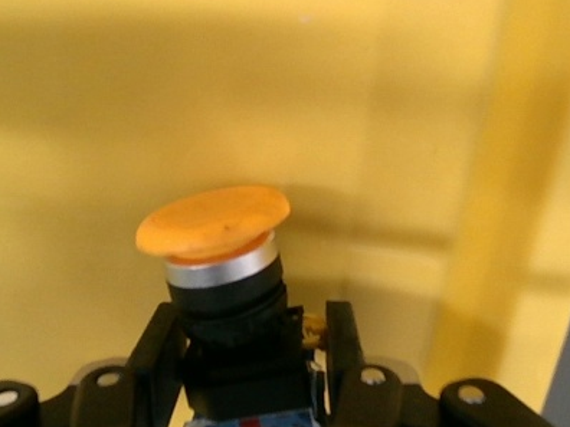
**Reading the photo left to right like a line of English text, do you come to the yellow tray at x=97, y=9 before or after the photo's centre?**
before

**Hit the yellow tray at x=97, y=9 from its left side, as seen in the image: would it move toward the picture's middle?**
yes

